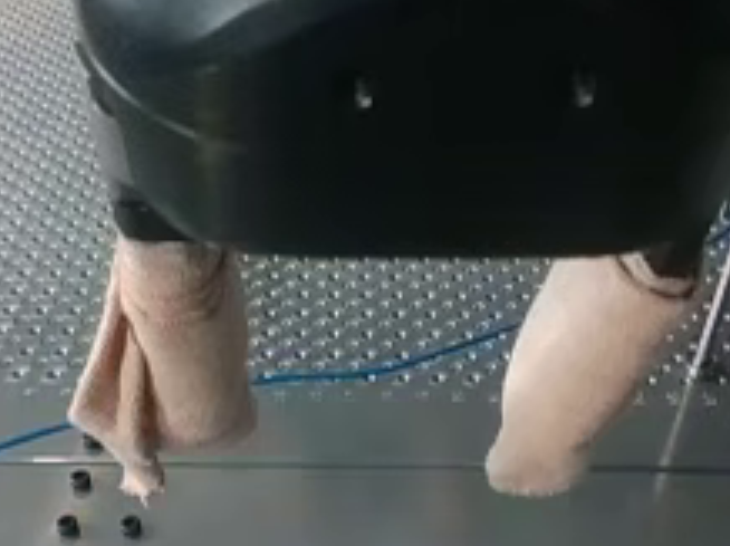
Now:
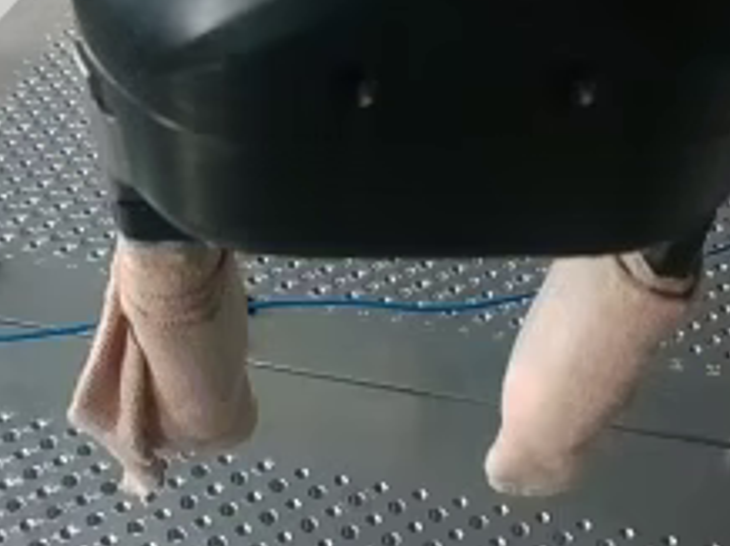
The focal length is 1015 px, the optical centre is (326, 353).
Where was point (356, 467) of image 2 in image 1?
out of view
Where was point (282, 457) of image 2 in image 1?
out of view
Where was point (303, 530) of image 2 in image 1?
out of view
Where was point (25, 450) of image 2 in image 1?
out of view
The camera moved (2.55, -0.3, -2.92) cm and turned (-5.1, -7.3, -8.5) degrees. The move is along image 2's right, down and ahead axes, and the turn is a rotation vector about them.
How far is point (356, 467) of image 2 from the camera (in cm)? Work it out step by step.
In image 1: out of view, so can't triangulate
Depth ≈ 51.3 cm
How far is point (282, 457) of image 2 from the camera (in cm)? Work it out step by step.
In image 1: out of view, so can't triangulate
Depth ≈ 51.6 cm
